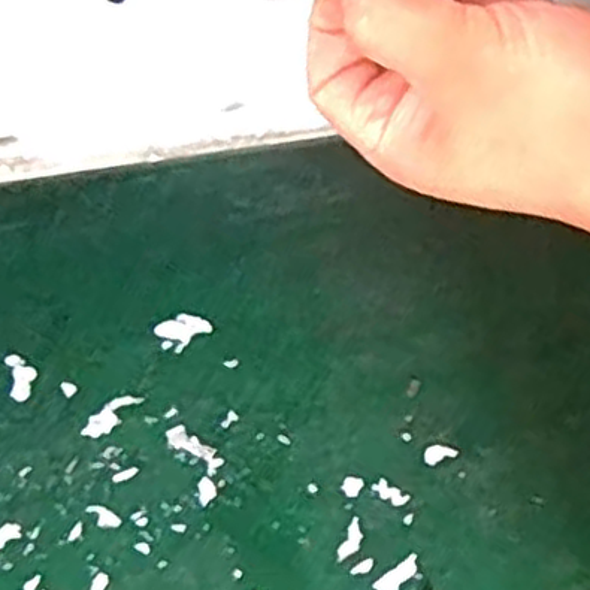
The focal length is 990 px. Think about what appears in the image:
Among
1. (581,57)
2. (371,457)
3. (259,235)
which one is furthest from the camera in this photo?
(259,235)

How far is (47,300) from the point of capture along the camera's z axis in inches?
33.41

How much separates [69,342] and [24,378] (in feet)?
0.15

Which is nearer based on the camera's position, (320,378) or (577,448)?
(577,448)

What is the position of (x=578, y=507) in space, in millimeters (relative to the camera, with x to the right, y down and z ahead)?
(201, 150, 691)

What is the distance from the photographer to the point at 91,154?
0.48 m

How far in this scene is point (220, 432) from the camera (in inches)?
29.70

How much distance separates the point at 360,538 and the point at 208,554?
108mm

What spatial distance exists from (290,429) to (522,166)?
18.81 inches

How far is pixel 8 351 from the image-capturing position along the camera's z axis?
2.681 ft

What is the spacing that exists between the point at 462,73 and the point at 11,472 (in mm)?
552

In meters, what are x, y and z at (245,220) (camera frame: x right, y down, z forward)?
(-0.044, -0.066, 0.888)

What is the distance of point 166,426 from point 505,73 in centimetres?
52.0

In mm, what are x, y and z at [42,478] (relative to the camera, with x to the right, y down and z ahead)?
(-190, 138, 736)

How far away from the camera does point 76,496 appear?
0.72 m

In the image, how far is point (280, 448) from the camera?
741 mm

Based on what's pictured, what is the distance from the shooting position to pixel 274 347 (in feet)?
2.66

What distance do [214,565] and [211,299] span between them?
25.0 centimetres

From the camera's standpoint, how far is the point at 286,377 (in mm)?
791

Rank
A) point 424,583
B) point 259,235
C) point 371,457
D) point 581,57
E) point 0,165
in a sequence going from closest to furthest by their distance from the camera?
point 581,57
point 0,165
point 424,583
point 371,457
point 259,235

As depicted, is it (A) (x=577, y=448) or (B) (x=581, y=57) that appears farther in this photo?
(A) (x=577, y=448)

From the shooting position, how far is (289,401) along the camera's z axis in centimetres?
77.4

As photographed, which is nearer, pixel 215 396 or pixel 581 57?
pixel 581 57
